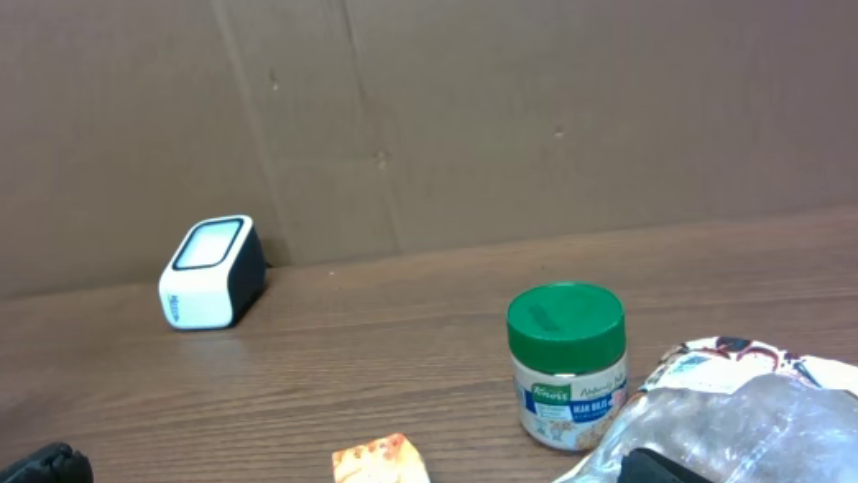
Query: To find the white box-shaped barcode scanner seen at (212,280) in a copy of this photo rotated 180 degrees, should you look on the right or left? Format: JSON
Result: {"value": "right"}
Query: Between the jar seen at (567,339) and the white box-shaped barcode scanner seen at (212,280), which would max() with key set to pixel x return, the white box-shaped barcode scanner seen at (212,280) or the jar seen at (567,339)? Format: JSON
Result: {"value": "the jar"}
